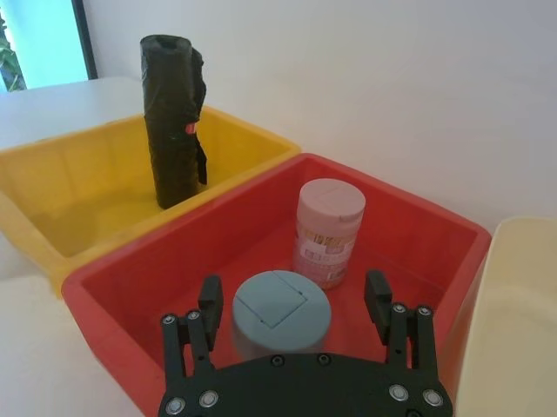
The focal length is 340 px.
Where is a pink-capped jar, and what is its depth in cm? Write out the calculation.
Location: (327, 230)
Edges: (296, 226), (355, 240)
Size in pixels = sqrt((355 - 296)^2 + (240 - 226)^2) = 61 px
Physical size: about 4.6 cm
Distance = focal length * physical size / size in pixels = 340 * 4.6 / 61 = 25.6 cm
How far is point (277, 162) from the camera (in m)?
0.320
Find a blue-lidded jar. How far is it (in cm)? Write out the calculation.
Location: (280, 313)
Edges: (232, 311), (330, 311)
Size in pixels = 330 - 232 = 98 px
Physical size: about 4.8 cm
Distance = focal length * physical size / size in pixels = 340 * 4.8 / 98 = 16.7 cm
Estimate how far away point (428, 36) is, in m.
0.301
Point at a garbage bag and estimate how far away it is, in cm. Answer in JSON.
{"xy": [173, 117], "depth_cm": 29.8}
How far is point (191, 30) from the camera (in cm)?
52.5
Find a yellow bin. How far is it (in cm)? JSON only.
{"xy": [78, 187], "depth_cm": 35.0}
